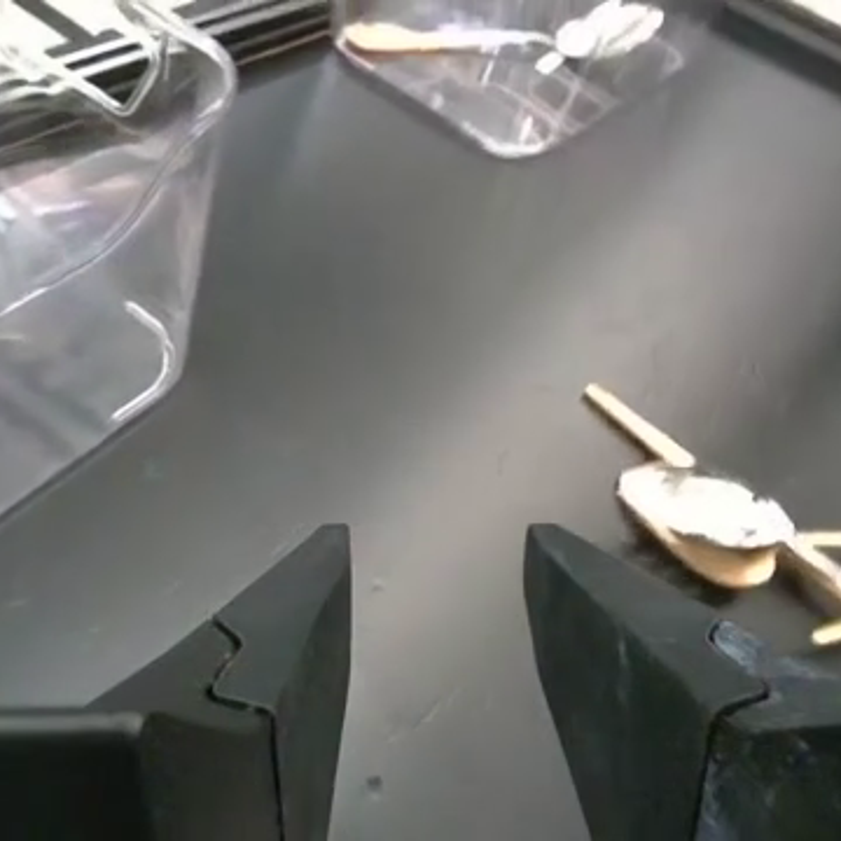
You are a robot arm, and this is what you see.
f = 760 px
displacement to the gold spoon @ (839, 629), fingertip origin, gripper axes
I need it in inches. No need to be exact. 6 inches right; 4 inches down; 5 inches forward
